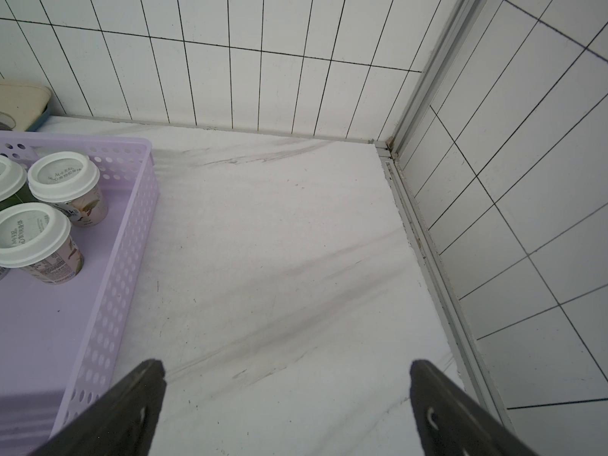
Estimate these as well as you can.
How far back from the lens is the point at <137, 333>? Reply in plain English.
Roughly 28 centimetres.

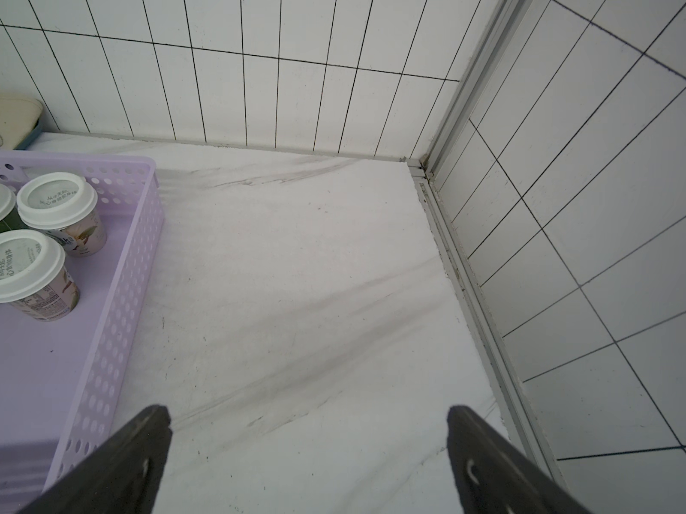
How far back from the lens is the point at <405, 172>? Reply in plain English.
Roughly 58 centimetres.

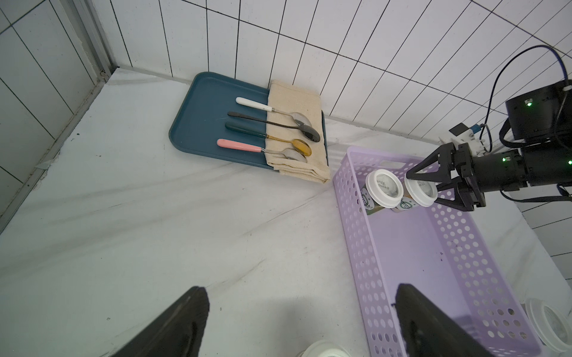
How far back from the lens is the point at <414, 190>? Reply in plain English.
Roughly 36 centimetres.

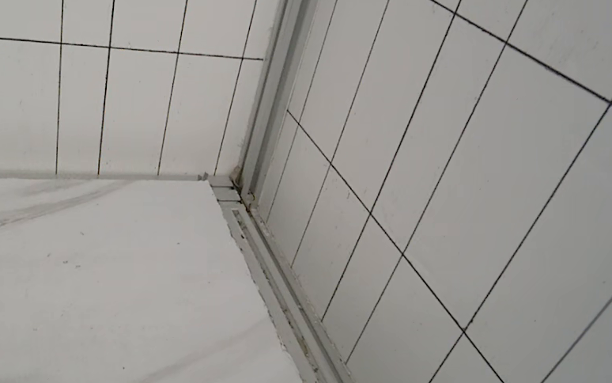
How far back from the lens is the point at <383, 305>? Reply in plain English.
Roughly 51 centimetres.

